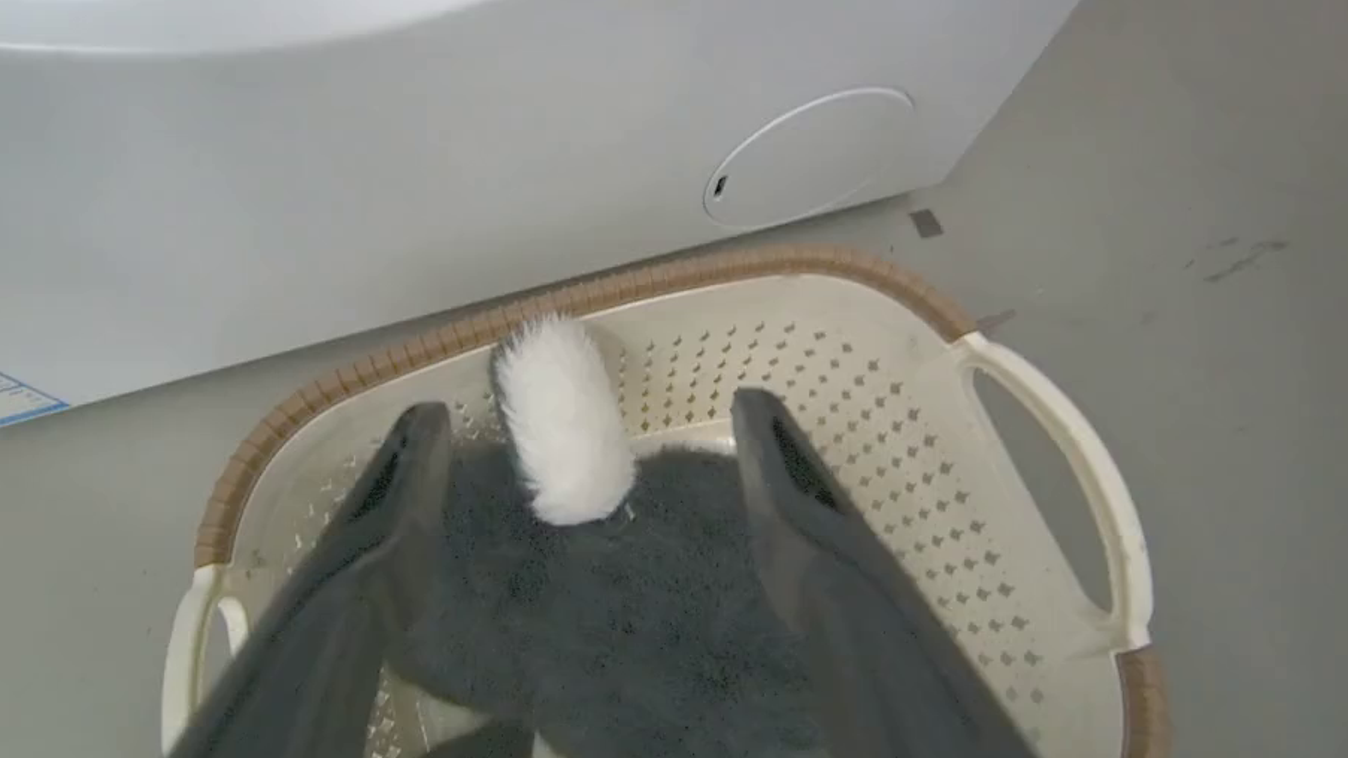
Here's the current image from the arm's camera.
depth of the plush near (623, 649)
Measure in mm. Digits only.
272
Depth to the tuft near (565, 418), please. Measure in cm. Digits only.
27.7
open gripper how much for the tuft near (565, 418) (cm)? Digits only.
4.5
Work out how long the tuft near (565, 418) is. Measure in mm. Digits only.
83
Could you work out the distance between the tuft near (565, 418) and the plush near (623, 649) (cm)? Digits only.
8.9
